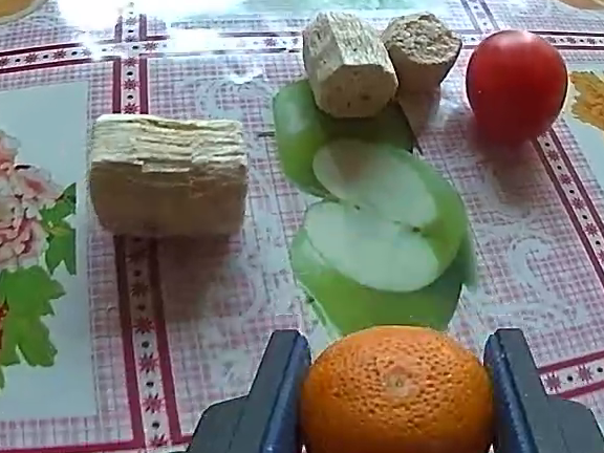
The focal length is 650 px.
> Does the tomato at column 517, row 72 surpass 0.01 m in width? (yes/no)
yes
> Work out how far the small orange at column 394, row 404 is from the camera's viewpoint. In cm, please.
9.8 cm.
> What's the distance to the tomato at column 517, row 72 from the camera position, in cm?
About 18.0 cm.
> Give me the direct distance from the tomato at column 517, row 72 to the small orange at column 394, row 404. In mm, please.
Roughly 110 mm in a straight line.
